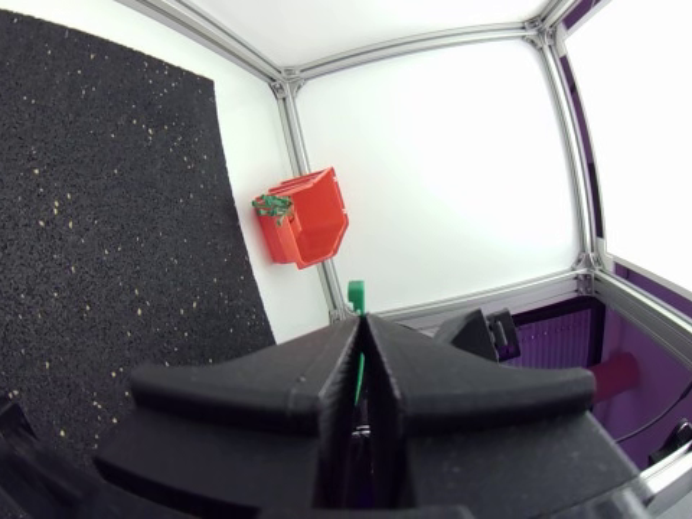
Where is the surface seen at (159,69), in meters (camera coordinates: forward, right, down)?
(0.328, -0.253, -0.244)

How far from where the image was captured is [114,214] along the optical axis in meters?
0.263

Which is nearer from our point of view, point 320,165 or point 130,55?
point 130,55

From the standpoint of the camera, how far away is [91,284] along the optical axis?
225 mm

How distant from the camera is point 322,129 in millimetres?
828

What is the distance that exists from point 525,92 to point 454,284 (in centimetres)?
57.0

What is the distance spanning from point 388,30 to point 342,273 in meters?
0.660

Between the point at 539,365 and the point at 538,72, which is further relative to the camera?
the point at 539,365

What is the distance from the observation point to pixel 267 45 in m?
0.605

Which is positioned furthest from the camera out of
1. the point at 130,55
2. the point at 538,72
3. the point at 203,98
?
the point at 538,72

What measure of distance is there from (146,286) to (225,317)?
5.71 inches

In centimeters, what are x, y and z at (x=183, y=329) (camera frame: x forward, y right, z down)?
(33.7, -18.6, 8.3)

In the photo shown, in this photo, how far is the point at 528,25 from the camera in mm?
607

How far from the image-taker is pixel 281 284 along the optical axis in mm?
653

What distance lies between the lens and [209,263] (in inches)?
16.32

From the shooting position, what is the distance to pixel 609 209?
2.063 feet

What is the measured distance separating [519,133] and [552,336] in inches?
96.37

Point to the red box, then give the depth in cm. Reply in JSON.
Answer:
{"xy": [306, 216], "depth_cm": 77.3}
